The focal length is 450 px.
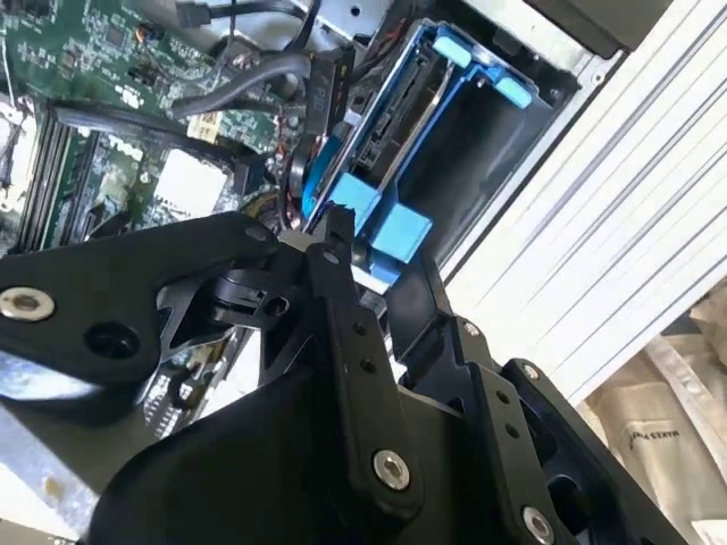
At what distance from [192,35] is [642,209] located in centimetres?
37.8

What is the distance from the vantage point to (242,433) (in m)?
0.066

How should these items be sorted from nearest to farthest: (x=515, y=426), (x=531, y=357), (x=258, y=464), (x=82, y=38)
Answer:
(x=258, y=464) < (x=515, y=426) < (x=82, y=38) < (x=531, y=357)

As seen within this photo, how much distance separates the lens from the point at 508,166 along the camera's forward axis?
0.219 meters

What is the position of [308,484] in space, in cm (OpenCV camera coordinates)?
(-0.8, 3.1, 6.4)

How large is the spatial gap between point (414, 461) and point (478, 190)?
0.189 meters

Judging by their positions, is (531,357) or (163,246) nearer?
(163,246)

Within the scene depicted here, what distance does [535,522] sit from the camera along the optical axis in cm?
6.6

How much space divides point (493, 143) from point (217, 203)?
21.7cm

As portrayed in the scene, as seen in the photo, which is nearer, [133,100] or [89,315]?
[89,315]

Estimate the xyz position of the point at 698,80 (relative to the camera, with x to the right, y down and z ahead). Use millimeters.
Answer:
(247, -141, 328)

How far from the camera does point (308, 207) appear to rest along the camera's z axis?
26.1 cm

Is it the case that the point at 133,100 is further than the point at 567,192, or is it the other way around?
the point at 567,192

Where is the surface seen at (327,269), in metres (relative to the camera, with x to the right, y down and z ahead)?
(-0.008, 0.000, 0.110)

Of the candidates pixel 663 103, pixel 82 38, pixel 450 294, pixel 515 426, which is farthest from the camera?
pixel 450 294

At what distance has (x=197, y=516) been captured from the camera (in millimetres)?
54

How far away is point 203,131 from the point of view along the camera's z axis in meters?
0.212

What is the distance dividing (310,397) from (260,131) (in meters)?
0.290

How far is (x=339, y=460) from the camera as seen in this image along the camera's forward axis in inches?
2.51

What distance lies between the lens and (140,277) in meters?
0.076

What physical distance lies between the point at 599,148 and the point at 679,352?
44.6 cm

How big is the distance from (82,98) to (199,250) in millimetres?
310

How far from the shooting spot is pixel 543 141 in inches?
7.53
